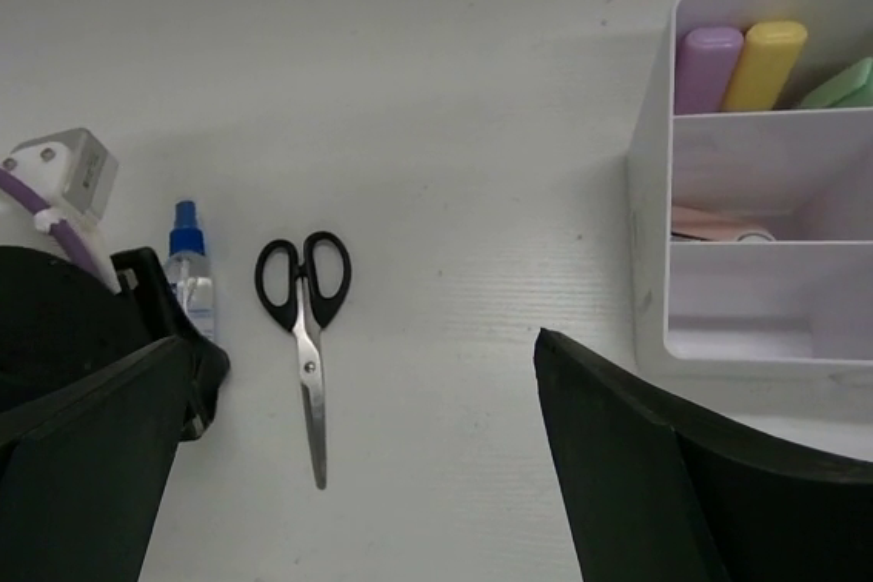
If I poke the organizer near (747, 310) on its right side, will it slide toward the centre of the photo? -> yes
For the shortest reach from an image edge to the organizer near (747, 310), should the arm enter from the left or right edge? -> right
